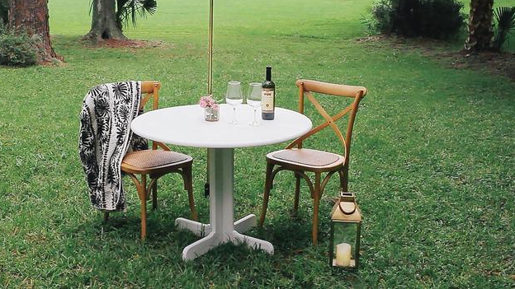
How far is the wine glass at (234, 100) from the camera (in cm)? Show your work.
Edge pixels: (234, 81), (234, 124)
Real size ≈ 24.2 cm
Size in pixels = 124 - 81 = 43 px
Focal length ≈ 670 px
Depth = focal length · real size / size in pixels = 670 · 24.2 / 43 = 377.1 cm
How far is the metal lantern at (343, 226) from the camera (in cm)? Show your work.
Edge pixels: (347, 192), (344, 268)
Real size ≈ 38.9 cm
Size in pixels = √((347 - 344)² + (268 - 192)²) = 76 px
Depth = focal length · real size / size in pixels = 670 · 38.9 / 76 = 342.9 cm
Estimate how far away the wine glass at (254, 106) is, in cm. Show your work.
Edge pixels: (254, 82), (252, 125)
Real size ≈ 23.9 cm
Size in pixels = √((254 - 252)² + (125 - 82)²) = 43 px
Depth = focal length · real size / size in pixels = 670 · 23.9 / 43 = 372.4 cm
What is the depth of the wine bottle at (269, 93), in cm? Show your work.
Edge pixels: (268, 65), (267, 120)
Real size ≈ 30.7 cm
Size in pixels = √((268 - 267)² + (120 - 65)²) = 55 px
Depth = focal length · real size / size in pixels = 670 · 30.7 / 55 = 374.0 cm
